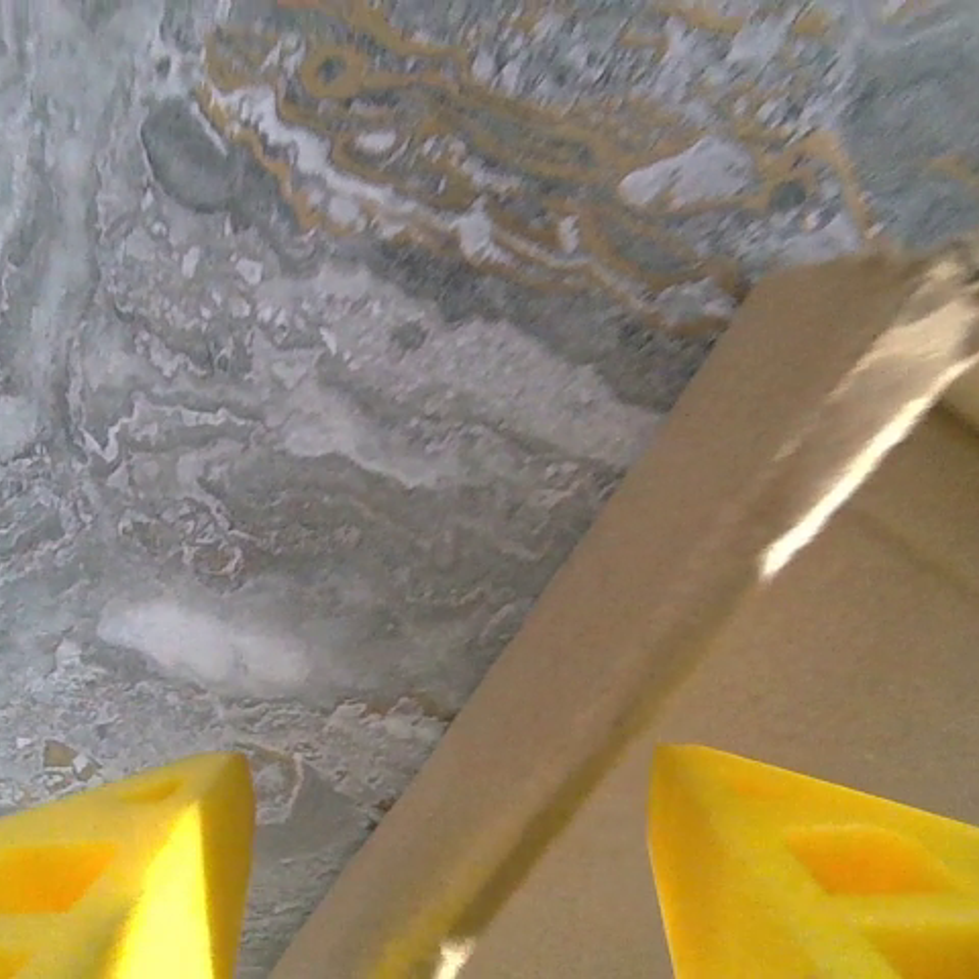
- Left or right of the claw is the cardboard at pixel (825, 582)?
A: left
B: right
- B
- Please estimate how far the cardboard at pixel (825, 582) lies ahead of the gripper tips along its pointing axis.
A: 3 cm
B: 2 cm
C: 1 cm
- A
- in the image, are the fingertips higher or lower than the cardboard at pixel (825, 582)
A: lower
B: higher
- A
